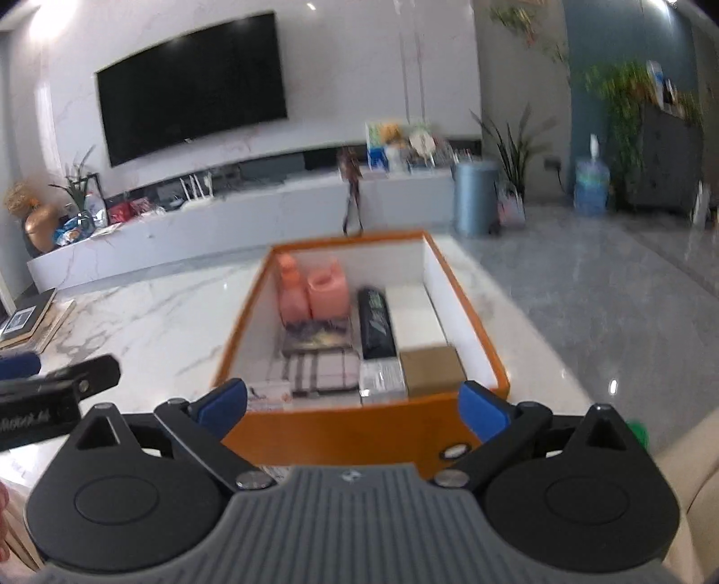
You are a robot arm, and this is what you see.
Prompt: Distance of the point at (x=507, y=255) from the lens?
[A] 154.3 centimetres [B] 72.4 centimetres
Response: A

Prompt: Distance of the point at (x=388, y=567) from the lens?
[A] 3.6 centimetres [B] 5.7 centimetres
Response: A

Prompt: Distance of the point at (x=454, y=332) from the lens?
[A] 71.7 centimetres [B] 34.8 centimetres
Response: B

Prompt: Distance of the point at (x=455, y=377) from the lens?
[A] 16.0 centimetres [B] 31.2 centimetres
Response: B

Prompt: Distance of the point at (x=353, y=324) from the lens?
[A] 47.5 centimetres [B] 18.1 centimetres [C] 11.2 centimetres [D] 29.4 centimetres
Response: A

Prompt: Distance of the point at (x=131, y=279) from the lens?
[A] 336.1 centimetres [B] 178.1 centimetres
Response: B

